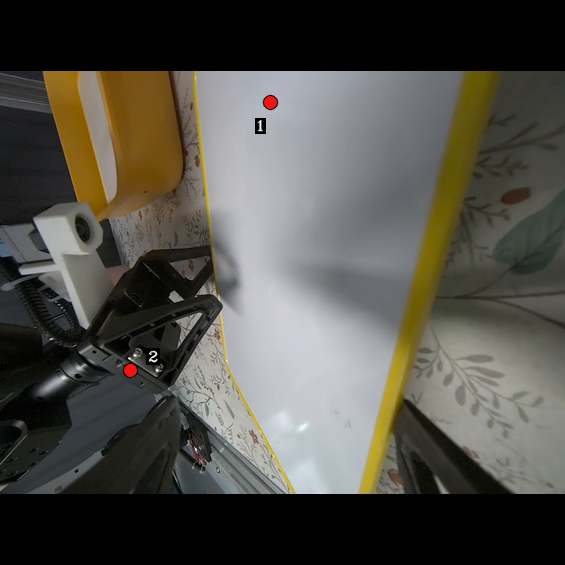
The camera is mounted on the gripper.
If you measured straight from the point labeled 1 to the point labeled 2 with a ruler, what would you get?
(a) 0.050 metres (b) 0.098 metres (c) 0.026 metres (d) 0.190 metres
d

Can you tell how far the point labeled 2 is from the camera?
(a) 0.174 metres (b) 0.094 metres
a

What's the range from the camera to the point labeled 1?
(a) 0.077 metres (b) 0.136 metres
b

